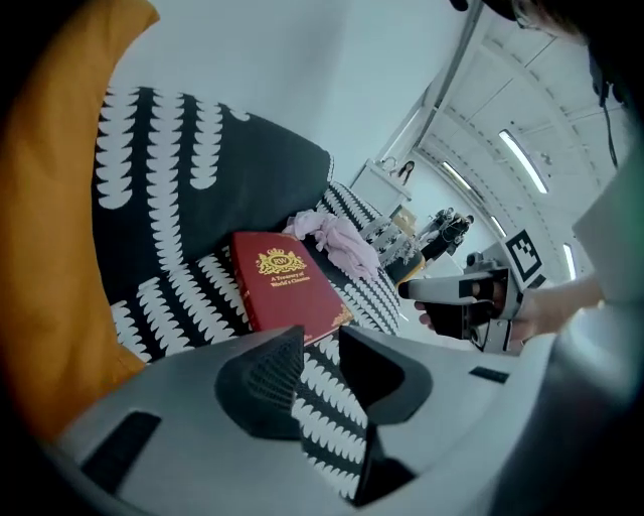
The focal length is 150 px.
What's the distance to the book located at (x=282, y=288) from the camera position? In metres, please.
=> roughly 0.251 metres
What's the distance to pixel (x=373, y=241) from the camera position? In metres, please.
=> roughly 0.623 metres
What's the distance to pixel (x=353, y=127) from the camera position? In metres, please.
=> roughly 0.595 metres
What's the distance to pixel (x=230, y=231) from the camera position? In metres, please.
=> roughly 0.294 metres
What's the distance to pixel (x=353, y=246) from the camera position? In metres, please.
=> roughly 0.475 metres
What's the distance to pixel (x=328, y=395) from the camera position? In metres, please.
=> roughly 0.188 metres
